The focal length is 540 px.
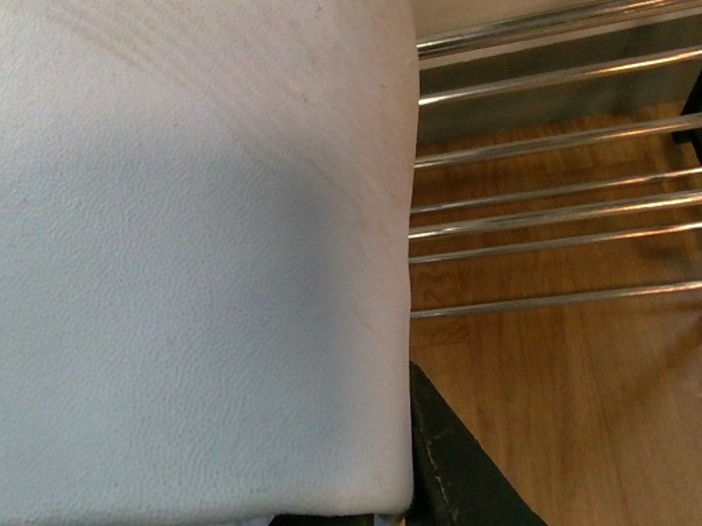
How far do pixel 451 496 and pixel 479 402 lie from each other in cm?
45.0

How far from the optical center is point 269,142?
66 millimetres

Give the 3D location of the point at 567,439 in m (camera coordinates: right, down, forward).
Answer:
(0.186, 0.152, 0.467)

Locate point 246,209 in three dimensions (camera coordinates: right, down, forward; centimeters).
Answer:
(-1.3, -0.7, 6.5)

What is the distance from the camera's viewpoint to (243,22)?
67mm

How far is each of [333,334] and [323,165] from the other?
2.1cm

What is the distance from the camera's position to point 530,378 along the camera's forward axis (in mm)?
494

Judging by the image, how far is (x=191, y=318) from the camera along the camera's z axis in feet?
0.21

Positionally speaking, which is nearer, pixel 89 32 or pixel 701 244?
pixel 89 32

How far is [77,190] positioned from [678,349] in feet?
1.75

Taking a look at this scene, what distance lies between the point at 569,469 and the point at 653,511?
67 millimetres

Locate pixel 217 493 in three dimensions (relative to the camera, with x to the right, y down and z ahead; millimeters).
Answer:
(-15, 26, 60)

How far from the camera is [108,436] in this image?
0.06 m

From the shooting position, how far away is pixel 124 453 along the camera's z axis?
60 millimetres

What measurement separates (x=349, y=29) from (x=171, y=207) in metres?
0.03

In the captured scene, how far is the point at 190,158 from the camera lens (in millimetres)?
65

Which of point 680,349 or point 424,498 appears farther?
point 680,349

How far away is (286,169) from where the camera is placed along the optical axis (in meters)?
0.07

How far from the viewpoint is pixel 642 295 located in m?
0.50

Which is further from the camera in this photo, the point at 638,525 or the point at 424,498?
the point at 638,525
